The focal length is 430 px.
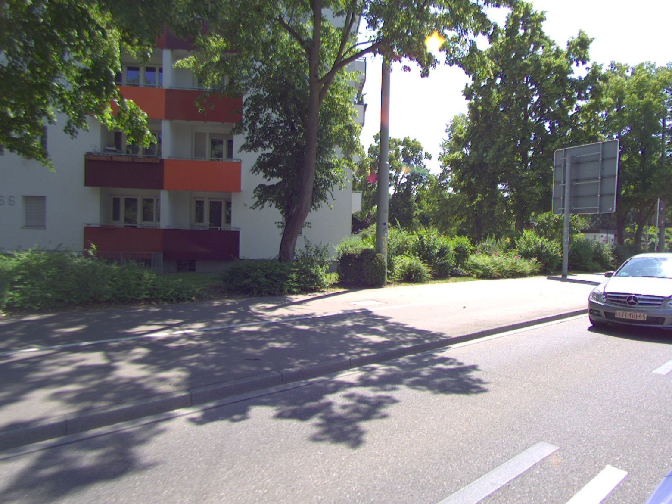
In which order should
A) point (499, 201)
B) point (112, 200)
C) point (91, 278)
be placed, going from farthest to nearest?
point (499, 201), point (112, 200), point (91, 278)

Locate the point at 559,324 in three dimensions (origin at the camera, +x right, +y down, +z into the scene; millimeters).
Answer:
(4332, 1353, 8171)

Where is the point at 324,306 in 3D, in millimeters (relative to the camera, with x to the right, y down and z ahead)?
(-229, 1081, 8802)

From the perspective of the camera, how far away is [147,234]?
16935 millimetres

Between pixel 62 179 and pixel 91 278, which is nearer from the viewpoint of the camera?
pixel 91 278

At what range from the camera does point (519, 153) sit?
27916mm

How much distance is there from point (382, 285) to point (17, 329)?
8.72m

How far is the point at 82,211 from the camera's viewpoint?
56.2 ft

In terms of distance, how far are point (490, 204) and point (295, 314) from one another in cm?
3096

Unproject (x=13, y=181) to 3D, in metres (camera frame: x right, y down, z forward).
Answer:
(-12.49, -2.65, 16.95)

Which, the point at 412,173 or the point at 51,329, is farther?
the point at 412,173

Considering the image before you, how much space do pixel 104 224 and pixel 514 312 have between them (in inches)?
593

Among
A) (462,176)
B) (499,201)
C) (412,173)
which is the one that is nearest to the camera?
(462,176)

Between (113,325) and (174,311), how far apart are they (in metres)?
1.20

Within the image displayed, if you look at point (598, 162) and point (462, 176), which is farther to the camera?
point (462, 176)

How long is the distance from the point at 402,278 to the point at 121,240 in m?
10.9

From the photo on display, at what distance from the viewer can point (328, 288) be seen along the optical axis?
11455 millimetres

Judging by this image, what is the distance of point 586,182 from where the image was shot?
18612 mm

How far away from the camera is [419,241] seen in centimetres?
1582

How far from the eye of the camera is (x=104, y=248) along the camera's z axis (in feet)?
55.2

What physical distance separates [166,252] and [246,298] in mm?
8882

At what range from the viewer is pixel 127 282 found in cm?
868

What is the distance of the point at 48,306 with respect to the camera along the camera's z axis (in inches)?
302
